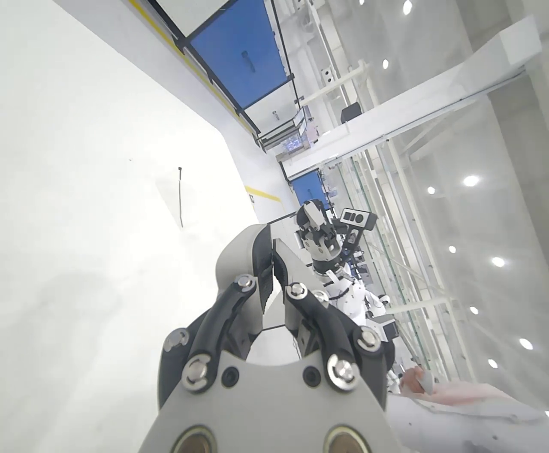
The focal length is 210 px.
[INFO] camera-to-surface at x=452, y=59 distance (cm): 262
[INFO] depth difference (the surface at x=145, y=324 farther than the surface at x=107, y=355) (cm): 4
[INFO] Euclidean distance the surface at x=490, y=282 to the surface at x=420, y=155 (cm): 273
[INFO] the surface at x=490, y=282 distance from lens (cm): 337
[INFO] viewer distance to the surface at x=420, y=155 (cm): 401
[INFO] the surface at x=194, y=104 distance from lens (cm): 182
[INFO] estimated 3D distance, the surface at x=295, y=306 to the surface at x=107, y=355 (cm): 21
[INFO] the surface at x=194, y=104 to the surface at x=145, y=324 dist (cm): 219
